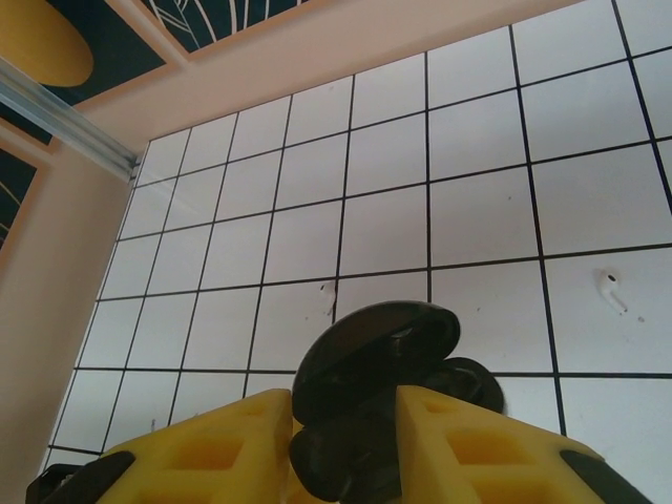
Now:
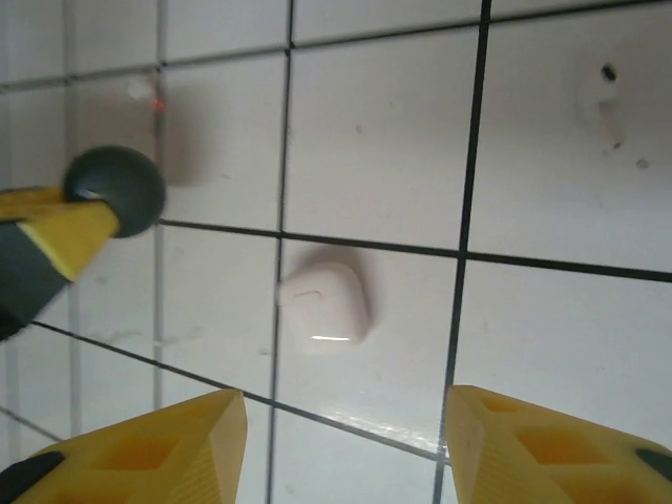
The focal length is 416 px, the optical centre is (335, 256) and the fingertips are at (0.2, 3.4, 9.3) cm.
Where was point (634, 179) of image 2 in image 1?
[640, 326]
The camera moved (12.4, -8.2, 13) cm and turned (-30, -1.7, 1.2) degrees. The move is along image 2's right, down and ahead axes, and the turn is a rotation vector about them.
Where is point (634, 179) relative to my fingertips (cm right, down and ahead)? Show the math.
Match in image 1: (640, 326)
Lens distortion: small
With the camera's turn undone = (640, 326) rotated by (30, 1.7, -1.2) degrees = (677, 92)
Disparity in y = 92 − 179 = -87 px
Pixels from centre = 92 − 256 = -164 px
Depth = (focal length × move down − pixels from centre × move ahead) ÷ disparity = (416 × (-8.2) − (-164) × 13) ÷ (-87) = (-3411.2 − (-2132)) ÷ (-87) = -1279.2 ÷ (-87) = 14.7 cm
Right of the camera ≈ 10.7 cm
Down from the camera ≈ -2.8 cm
From the fingertips = (right, down, depth) − fingertips = (10.7, -2.8, 14.7) − (0.2, 3.4, 9.3) = (10.5, -6.2, 5.4) cm
Is that point where the fingertips would close? no
